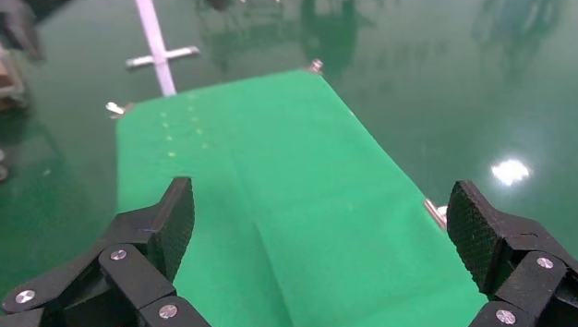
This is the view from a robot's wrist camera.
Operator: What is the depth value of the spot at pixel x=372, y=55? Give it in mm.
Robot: Around 2285 millimetres.
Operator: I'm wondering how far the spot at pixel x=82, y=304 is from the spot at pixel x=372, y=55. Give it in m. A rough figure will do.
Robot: About 2.34 metres, straight-line.
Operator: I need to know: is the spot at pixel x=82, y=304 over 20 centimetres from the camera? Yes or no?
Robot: No.
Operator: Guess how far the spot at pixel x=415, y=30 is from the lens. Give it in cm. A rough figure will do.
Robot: 245 centimetres or so.
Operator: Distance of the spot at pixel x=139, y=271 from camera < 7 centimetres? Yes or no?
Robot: No.
